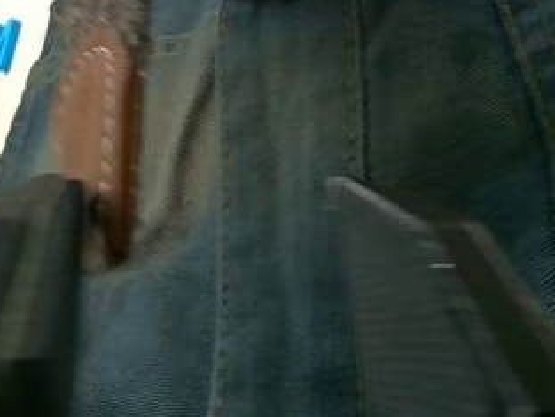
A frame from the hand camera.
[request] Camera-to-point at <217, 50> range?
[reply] 0.274 metres
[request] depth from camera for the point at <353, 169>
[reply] 0.208 metres
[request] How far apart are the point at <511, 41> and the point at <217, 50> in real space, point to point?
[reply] 0.124 metres
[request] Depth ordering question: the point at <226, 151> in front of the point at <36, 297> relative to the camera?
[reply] No
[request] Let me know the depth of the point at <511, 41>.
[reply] 0.183 metres
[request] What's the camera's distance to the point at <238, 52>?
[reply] 0.259 metres
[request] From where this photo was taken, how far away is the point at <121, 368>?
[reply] 0.253 metres
